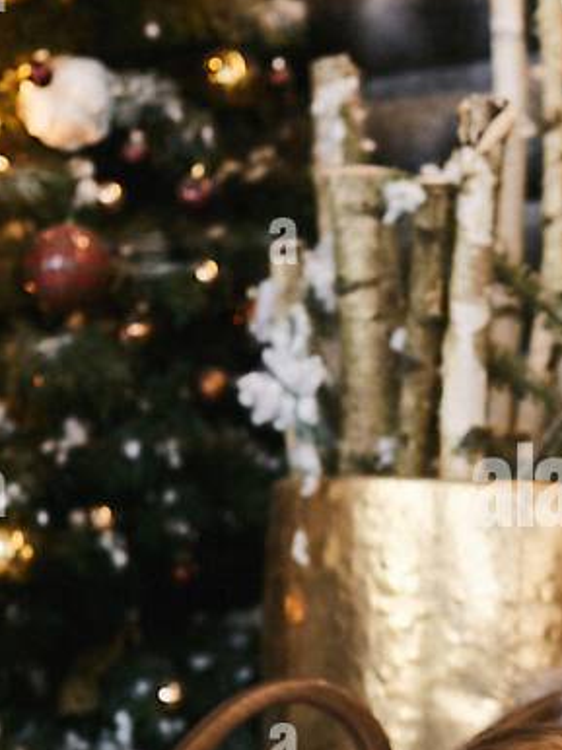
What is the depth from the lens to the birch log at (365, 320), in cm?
304.3
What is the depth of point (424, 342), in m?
3.02
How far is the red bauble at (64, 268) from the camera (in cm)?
330.9
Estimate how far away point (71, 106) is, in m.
3.35
